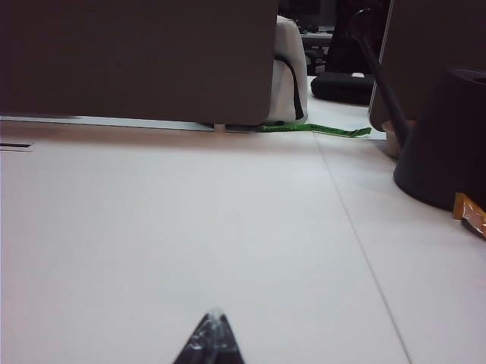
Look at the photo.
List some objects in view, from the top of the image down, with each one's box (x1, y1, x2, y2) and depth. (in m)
- black conical container: [349, 9, 486, 210]; 0.463 m
- white backpack: [266, 16, 308, 123]; 0.732 m
- black pouch: [311, 72, 374, 105]; 0.992 m
- green lanyard: [257, 124, 371, 137]; 0.752 m
- orange snack wrapper: [453, 193, 486, 239]; 0.442 m

